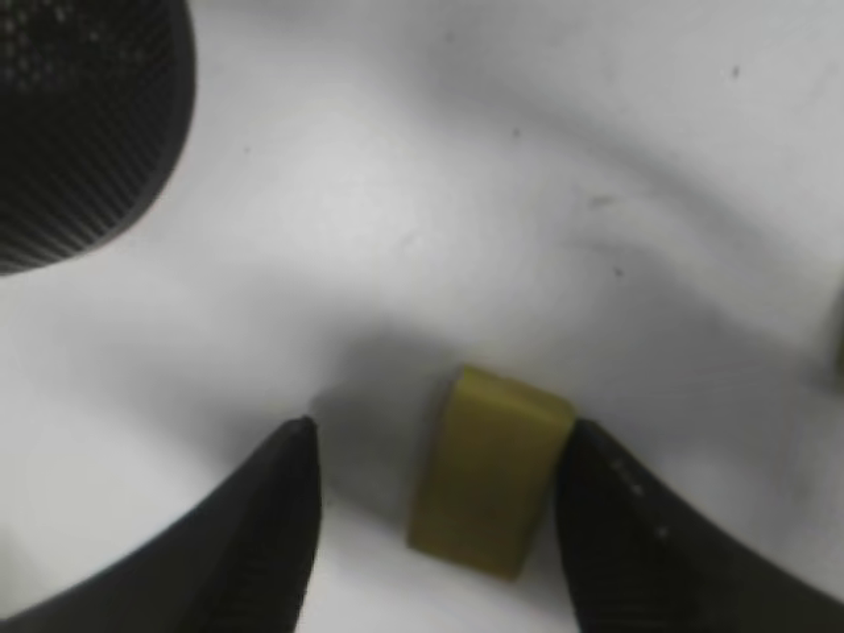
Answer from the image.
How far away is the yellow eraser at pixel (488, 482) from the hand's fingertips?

0.4 inches

